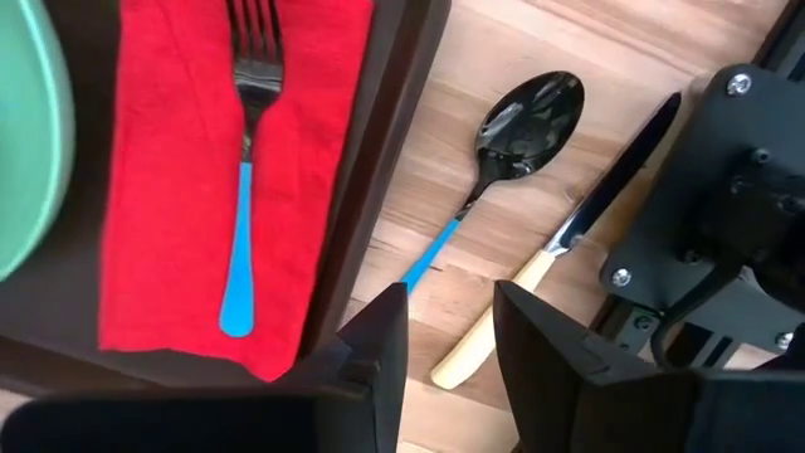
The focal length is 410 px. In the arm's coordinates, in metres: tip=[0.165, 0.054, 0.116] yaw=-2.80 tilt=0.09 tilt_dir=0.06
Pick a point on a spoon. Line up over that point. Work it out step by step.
Spoon: pixel (511, 159)
Spot straight below the gripper: (447, 185)
Gap right in the image ≈ 0.034 m
Gap up in the image ≈ 0.017 m
Image right, in the arm's axes = (cos(yaw), sin(yaw)) = (cos(-2.80), sin(-2.80)) = (-0.942, -0.335)
Image up, in the arm's axes = (-sin(yaw), cos(yaw)) = (0.335, -0.942)
Move = gap right × image right + gap up × image up = 0.034 × (-0.942, -0.335) + 0.017 × (0.335, -0.942) = (-0.026, -0.027) m
Goal = tip + move = (0.165, 0.054) + (-0.026, -0.027) = (0.139, 0.027) m
Distance to move = √((-0.026)² + (-0.027)²) = 0.037 m
Lined up to begin with (within 0.02 m)? 0.037 ≥ 0.02, so no
